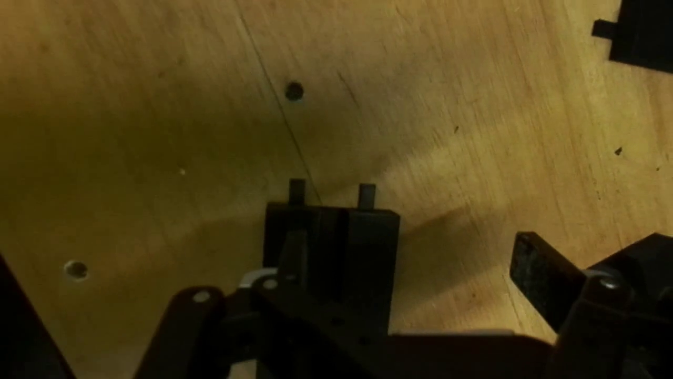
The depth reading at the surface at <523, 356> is 0.088m.
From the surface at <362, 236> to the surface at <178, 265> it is 0.090m.
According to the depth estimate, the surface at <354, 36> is 0.184m from the camera.
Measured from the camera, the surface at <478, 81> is 0.196m away.
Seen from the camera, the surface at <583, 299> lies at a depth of 0.101m.
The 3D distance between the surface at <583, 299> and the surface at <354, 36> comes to 0.143m.
